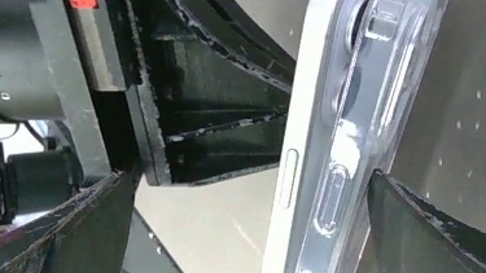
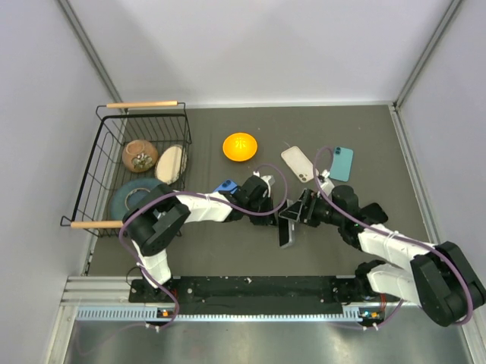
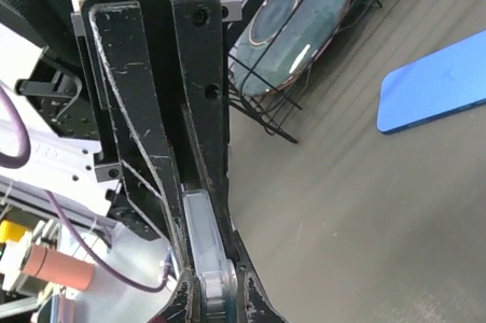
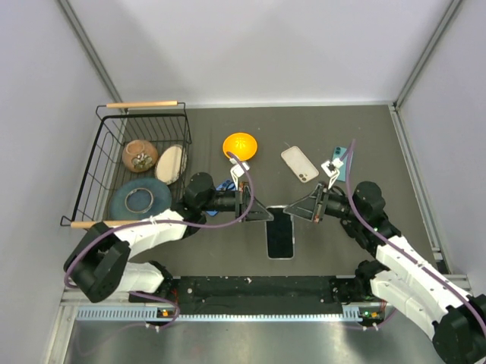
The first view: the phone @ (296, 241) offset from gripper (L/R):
Right 13 mm.
